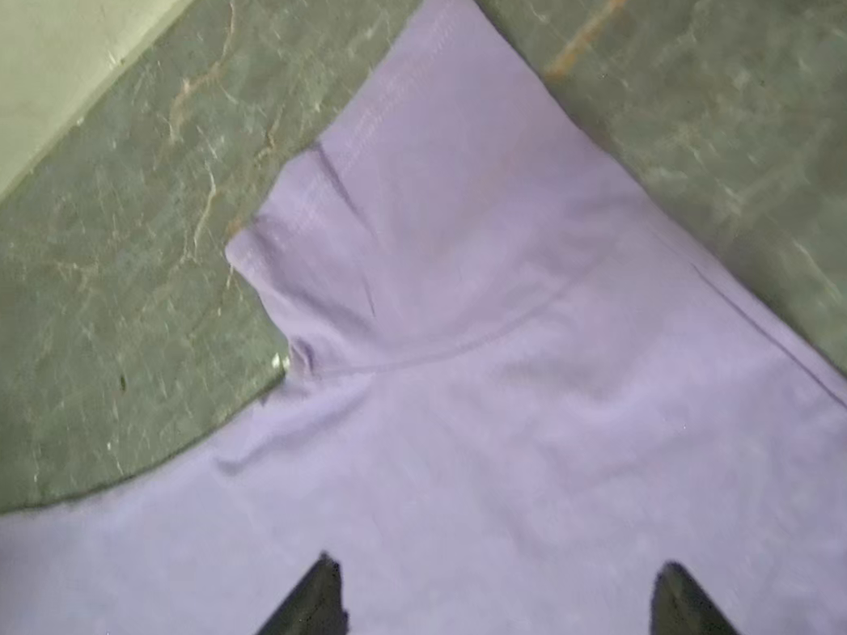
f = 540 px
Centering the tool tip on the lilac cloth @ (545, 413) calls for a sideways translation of 0.8 inches right.
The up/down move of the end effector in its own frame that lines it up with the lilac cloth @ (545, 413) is 2.1 inches down.
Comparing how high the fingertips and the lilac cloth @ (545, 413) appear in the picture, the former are lower.
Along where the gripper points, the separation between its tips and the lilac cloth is 4.1 inches.
